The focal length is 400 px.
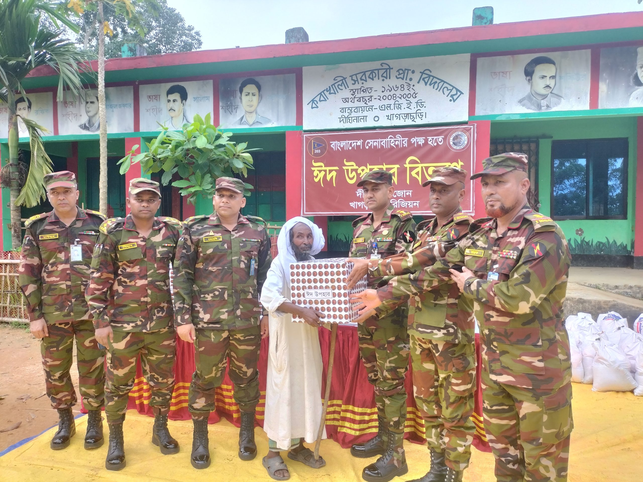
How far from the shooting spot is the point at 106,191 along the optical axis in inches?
316

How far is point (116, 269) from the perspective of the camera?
10.3ft

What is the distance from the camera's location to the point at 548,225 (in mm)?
1997

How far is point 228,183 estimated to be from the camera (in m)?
3.03

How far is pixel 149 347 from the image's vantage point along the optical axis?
3.15 metres

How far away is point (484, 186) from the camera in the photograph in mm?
2227

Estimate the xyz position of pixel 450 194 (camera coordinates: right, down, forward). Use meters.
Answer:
(0.86, -0.31, 2.67)

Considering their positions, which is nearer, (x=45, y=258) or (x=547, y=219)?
(x=547, y=219)

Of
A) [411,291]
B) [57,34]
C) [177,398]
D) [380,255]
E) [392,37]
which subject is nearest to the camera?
[411,291]

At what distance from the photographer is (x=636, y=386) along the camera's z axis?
4152 mm

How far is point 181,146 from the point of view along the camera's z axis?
172 inches

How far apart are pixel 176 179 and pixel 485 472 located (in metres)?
8.93

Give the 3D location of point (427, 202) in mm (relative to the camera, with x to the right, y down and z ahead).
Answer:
(1905, -683, 7227)

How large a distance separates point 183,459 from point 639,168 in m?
9.61

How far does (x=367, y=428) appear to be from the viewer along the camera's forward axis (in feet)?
10.8

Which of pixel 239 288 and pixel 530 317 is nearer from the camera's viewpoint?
pixel 530 317

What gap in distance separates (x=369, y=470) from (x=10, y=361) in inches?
210

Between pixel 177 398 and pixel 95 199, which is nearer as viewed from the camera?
pixel 177 398

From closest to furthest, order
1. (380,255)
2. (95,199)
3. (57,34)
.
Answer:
(380,255)
(57,34)
(95,199)

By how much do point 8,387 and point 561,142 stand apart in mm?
10542

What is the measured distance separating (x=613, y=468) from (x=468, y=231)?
2125mm

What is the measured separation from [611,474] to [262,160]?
8.78 meters

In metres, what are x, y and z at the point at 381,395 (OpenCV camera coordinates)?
(0.44, 1.12, 2.93)
